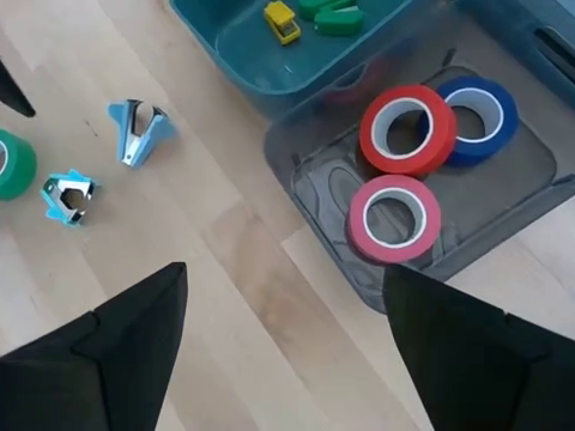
### Please say which is closer to the gripper's fingertips: the pink tape at 395,216 or the grey bin at 524,196. Format: JSON
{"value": "pink tape"}

### I need the red tape at 406,127 at the grey bin at 524,196. Do I move it left or right in the picture? Format: JSON
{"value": "right"}

### Judging by the camera view, is the blue tape at 478,113 within 11 centimeters of the gripper's fingertips, straight-line? Format: JSON
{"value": false}

### Determine whether the pink tape at 395,216 is down or up from the red tape at 406,127 in the image. Format: JSON
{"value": "down"}

